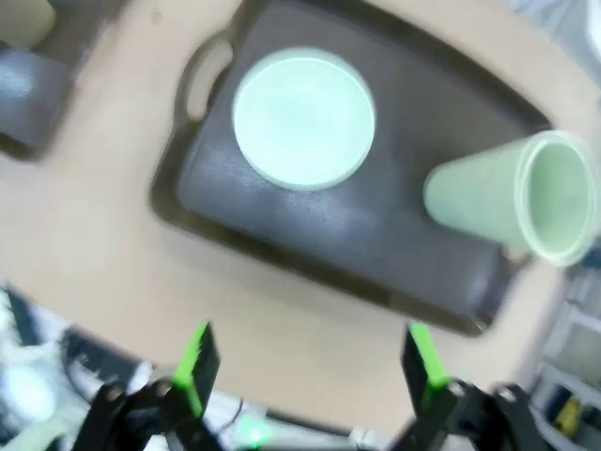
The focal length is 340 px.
range to the mint cup at pixel x=507, y=202 - 0.187 m
range to the mint bowl at pixel x=301, y=116 - 0.286 m
depth reading for the surface at x=408, y=288 - 0.347 m
the surface at x=560, y=169 depth estimate - 0.205 m
farther object (the surface at x=120, y=378 | the surface at x=69, y=312) - the surface at x=120, y=378
range the mint cup at pixel x=507, y=202 to the mint bowl at pixel x=301, y=116 - 0.182 m
the surface at x=438, y=418 camera range - 0.078 m
camera range to the surface at x=500, y=226 - 0.204 m
